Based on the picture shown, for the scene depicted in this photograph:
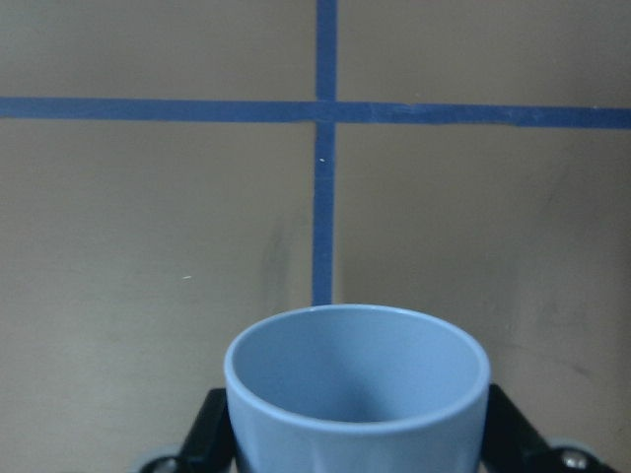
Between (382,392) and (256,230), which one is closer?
(382,392)

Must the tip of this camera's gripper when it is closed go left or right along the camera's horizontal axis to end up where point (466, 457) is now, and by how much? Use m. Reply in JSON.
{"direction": "right", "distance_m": 0.029}

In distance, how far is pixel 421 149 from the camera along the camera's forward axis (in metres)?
0.219

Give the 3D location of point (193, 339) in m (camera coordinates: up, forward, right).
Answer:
(-0.050, 0.223, -0.060)

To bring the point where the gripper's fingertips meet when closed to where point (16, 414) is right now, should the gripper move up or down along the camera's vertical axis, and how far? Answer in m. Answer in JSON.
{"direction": "down", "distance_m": 0.030}

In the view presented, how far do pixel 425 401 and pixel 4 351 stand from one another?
201mm

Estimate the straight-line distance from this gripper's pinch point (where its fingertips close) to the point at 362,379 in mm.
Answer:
10

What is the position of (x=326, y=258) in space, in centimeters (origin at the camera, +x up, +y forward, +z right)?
(-1.0, 22.2, 0.5)

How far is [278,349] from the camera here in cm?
16.6

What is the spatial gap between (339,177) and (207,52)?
0.085m

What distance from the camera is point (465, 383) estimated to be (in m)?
0.157

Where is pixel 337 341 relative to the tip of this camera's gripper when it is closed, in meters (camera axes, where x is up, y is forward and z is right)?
(0.019, 0.010, -0.004)

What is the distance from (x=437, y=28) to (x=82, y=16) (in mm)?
166

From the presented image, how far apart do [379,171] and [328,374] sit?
3.93 inches

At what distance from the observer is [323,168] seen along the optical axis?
219 mm

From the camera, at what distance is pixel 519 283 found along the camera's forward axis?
223mm

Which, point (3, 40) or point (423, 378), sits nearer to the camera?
point (423, 378)

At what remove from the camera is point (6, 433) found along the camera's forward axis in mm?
226

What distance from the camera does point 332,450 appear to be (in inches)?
4.23

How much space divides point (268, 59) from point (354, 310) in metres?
0.125

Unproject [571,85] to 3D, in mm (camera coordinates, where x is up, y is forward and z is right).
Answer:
(73, 217, 121)

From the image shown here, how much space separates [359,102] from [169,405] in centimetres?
17.4

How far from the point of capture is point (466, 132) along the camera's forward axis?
0.717 ft

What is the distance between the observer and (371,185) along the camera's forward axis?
22.0 cm
